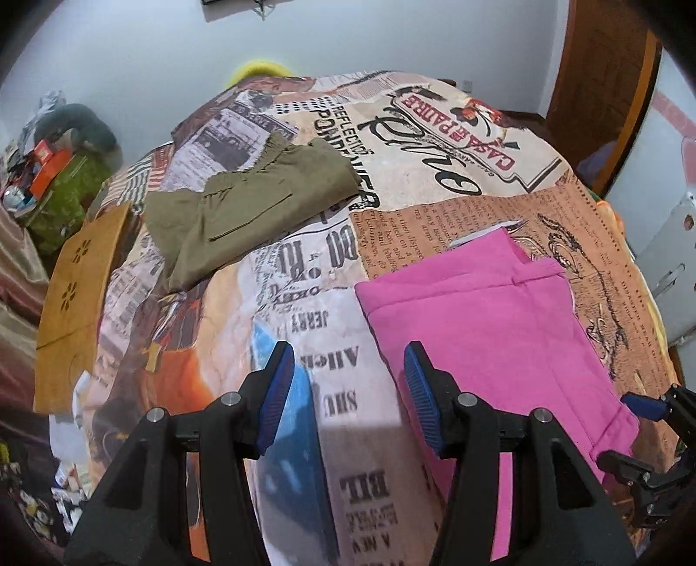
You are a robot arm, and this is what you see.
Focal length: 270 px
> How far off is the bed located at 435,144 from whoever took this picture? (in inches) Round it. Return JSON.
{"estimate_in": 15}
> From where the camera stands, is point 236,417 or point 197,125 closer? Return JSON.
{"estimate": "point 236,417"}
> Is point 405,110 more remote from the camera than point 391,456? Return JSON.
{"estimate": true}
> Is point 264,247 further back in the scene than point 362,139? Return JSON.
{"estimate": false}
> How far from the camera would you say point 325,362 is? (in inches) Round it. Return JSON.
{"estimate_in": 7}
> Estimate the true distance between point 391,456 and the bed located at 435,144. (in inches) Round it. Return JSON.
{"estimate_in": 17}
